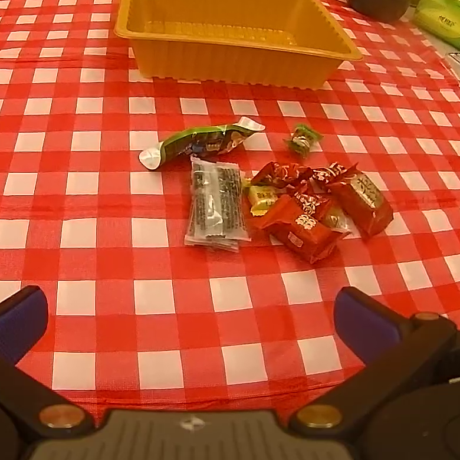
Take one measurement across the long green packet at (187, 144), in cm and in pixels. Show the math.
True size ~ 12.2 cm
Endpoints: (139, 156), (264, 127)
Apparent size = sqrt((264 - 139)**2 + (156 - 127)**2) = 128 px
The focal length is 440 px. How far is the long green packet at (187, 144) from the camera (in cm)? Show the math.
Distance = focal length * true size / apparent size = 440 * 12.2 / 128 = 41.9 cm
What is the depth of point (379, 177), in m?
0.43
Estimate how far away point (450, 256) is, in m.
0.36
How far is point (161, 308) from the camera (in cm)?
30.5
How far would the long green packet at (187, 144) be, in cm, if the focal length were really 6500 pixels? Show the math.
Distance = focal length * true size / apparent size = 6500 * 12.2 / 128 = 619.5 cm
